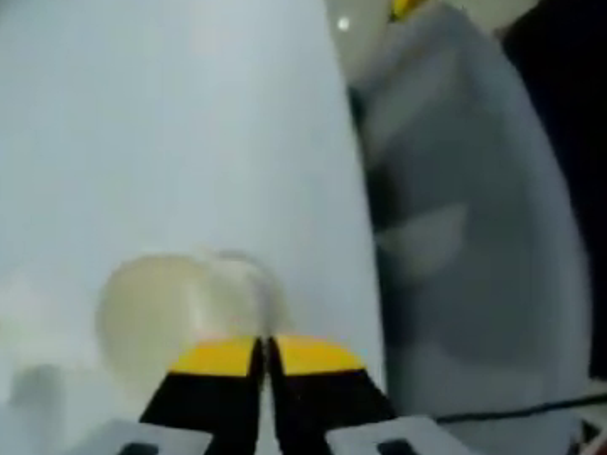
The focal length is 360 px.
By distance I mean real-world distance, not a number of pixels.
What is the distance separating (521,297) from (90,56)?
527 mm

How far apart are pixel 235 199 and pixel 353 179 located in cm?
11.9

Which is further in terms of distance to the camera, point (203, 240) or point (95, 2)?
point (95, 2)

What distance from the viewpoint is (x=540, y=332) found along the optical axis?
0.754 ft

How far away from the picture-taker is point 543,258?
0.23 metres

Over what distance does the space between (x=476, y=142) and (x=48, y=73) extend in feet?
1.61

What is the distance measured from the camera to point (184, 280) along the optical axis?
12.4cm

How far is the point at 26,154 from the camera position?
315 mm

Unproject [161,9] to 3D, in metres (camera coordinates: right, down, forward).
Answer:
(-0.181, -0.283, 0.377)

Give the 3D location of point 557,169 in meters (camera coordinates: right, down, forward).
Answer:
(0.199, -0.037, 0.225)

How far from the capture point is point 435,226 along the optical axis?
323mm

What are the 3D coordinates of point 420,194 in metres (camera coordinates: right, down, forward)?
(0.114, -0.029, 0.335)

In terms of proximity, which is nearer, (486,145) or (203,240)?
(486,145)

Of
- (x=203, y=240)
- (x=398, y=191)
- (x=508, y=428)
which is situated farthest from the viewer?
(x=398, y=191)

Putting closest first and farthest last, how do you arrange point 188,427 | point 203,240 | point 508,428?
point 188,427
point 508,428
point 203,240

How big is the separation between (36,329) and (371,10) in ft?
5.63

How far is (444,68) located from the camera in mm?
293

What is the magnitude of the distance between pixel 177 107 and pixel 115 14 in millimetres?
193

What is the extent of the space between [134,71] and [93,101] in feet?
0.20

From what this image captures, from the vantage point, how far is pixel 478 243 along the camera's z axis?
287 mm

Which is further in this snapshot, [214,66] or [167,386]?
[214,66]

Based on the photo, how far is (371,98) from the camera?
0.38 metres

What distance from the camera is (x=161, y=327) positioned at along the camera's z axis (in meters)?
0.12
